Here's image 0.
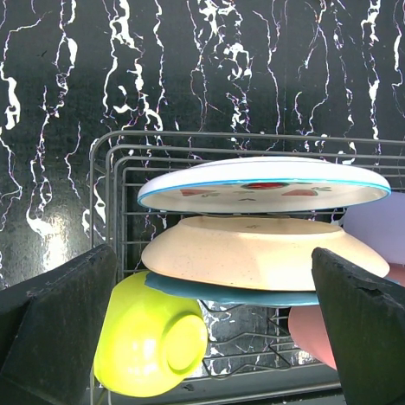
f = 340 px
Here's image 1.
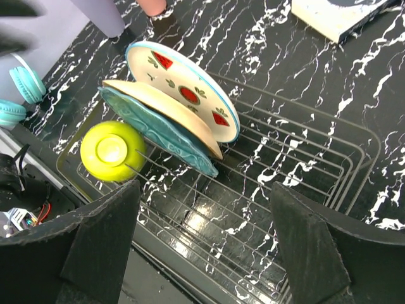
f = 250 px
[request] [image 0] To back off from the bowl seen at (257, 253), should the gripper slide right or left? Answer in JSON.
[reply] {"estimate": "left"}
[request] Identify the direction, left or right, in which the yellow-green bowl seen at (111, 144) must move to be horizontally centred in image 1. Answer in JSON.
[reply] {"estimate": "right"}
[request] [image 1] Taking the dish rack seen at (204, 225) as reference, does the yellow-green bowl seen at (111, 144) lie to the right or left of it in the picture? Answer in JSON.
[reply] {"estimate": "left"}
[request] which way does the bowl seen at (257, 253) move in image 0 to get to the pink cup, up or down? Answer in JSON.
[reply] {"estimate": "down"}
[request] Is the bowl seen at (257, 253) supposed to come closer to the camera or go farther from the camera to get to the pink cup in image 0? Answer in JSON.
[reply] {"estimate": "farther"}
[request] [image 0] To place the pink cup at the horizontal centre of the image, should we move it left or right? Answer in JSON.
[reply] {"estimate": "left"}
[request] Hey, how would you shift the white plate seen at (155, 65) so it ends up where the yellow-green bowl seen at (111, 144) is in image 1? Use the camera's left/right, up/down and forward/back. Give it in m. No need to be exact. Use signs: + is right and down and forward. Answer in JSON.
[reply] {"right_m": -0.07, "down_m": 0.11, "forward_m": 0.03}
